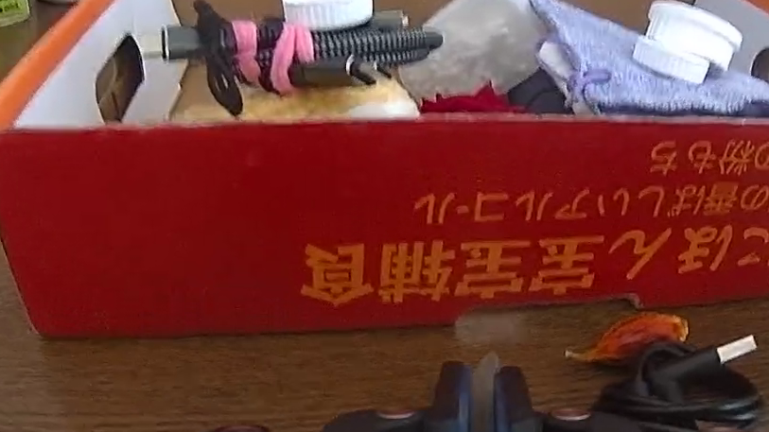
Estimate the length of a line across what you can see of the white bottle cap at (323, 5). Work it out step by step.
True span ≈ 3.0 cm
Opposite edges: (282, 9), (373, 2)
Span in pixels = √((373 - 282)² + (9 - 2)²) = 91 px
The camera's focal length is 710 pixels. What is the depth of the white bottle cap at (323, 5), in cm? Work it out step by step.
Depth = focal length · true span / span in pixels = 710 · 3.0 / 91 = 23.4 cm
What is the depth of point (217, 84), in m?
0.188
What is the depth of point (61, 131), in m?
0.147
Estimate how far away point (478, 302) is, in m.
0.206
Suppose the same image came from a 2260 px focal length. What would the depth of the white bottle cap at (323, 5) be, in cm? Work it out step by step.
Depth = focal length · true span / span in pixels = 2260 · 3.0 / 91 = 74.5 cm
